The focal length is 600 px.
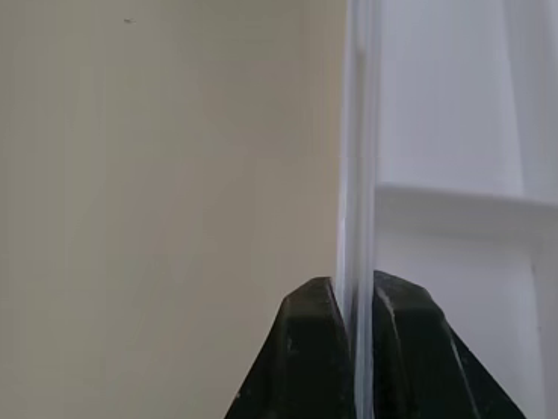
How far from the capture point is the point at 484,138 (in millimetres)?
128

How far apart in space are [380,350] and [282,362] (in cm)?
1.4

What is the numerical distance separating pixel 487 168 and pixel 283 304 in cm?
6.6

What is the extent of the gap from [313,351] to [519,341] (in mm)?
58

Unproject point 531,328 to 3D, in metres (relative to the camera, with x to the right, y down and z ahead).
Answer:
(0.048, 0.023, 0.112)

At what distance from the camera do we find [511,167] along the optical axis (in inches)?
4.95

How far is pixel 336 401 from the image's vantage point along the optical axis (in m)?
0.065

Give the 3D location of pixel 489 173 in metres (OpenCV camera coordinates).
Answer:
(0.044, -0.008, 0.125)

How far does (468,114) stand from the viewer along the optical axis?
130mm

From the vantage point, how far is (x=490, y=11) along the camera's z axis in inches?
5.65

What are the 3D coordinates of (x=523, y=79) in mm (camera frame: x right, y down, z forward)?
(56, -30, 136)

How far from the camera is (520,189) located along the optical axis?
12.4 centimetres

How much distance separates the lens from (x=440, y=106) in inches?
5.13

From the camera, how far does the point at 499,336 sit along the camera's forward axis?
0.365ft

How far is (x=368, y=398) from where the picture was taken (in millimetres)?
80
